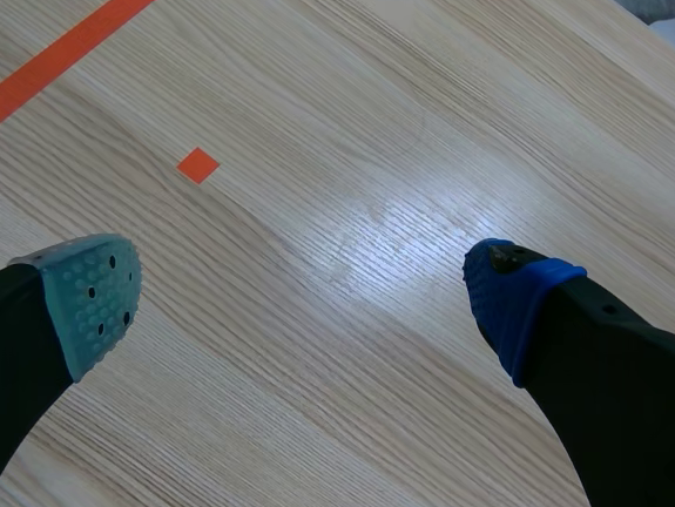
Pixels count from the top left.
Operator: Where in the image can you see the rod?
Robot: no rod in view
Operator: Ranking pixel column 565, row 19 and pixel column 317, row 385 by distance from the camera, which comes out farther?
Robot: pixel column 565, row 19
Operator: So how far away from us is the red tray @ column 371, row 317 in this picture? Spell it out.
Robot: not in the image
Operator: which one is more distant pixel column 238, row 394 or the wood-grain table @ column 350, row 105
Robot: the wood-grain table @ column 350, row 105
